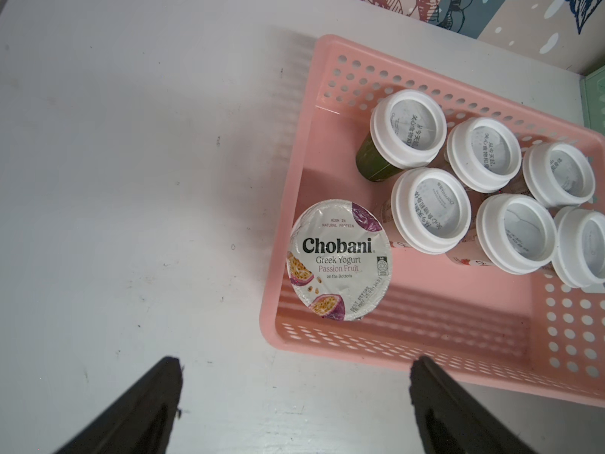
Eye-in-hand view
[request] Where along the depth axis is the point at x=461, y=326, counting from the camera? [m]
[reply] 0.293 m
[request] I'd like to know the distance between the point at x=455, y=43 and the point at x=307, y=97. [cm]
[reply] 32.5 cm
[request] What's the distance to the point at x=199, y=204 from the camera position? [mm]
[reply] 258 mm
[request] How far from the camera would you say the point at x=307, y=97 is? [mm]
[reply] 217 mm
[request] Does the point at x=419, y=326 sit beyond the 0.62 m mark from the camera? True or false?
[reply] False
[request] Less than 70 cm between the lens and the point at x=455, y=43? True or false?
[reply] True
